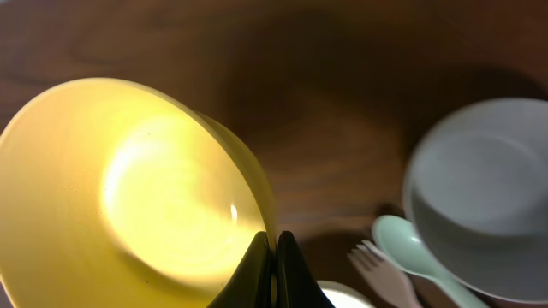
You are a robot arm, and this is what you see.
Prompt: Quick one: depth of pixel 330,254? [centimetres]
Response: Roughly 23.1 cm from the viewpoint.

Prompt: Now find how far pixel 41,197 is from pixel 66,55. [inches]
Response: Straight line: 10.6 in.

